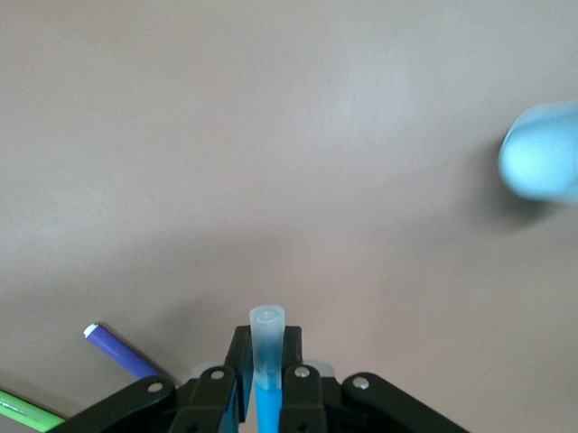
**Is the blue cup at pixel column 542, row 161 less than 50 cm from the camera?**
Yes

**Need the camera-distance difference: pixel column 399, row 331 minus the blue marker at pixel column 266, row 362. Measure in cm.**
20.3

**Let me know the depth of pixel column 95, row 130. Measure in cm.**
32.0

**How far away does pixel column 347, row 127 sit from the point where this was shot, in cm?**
32.7

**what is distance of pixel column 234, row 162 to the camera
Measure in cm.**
32.7

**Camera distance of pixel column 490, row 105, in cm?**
32.8

